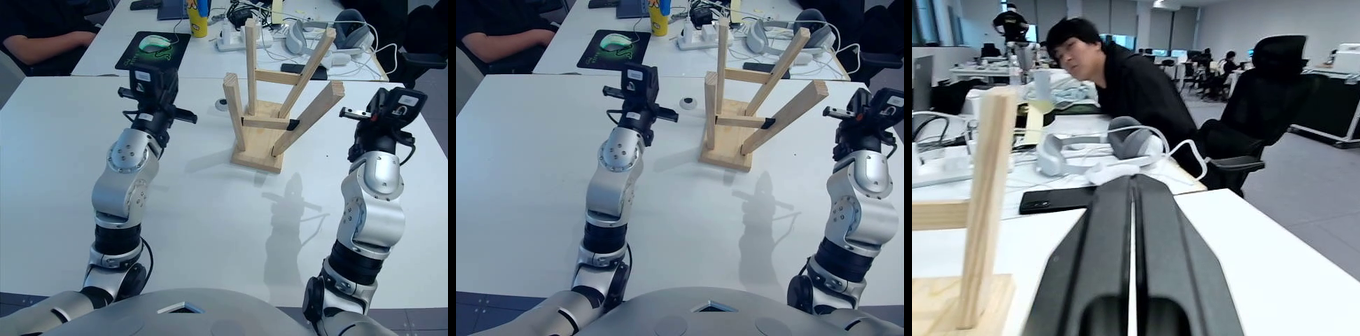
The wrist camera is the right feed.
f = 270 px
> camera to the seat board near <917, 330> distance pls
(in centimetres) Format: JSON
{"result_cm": 22.4}
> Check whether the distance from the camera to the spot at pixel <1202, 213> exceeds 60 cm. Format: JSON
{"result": false}
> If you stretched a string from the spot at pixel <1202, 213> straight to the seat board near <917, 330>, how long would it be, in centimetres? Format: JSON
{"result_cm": 41.5}
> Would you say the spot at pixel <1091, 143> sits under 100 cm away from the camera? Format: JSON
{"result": true}
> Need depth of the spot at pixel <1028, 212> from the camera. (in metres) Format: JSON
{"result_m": 0.466}
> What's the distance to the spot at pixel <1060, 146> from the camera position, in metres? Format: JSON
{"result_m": 0.654}
